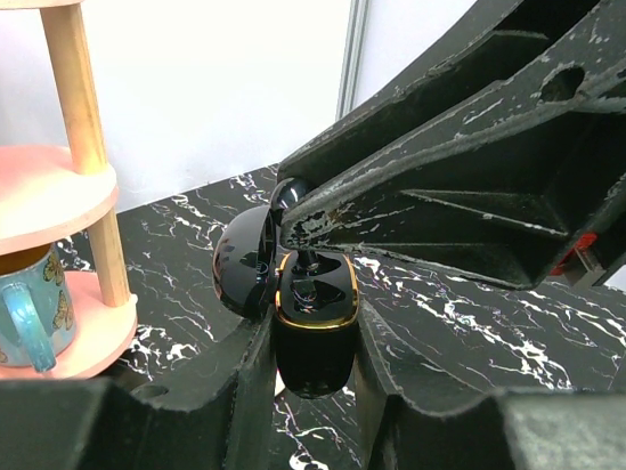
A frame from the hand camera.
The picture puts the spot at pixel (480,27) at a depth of 12.0 cm.
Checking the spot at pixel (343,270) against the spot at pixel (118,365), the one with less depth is the spot at pixel (343,270).
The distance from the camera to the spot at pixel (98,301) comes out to 51.7 cm.
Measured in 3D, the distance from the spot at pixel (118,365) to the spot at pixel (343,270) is 42.9 cm.
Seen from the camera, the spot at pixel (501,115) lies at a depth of 10.2 cm.
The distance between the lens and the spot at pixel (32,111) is 58.2 cm.
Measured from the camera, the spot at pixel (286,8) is 80.5 cm away.
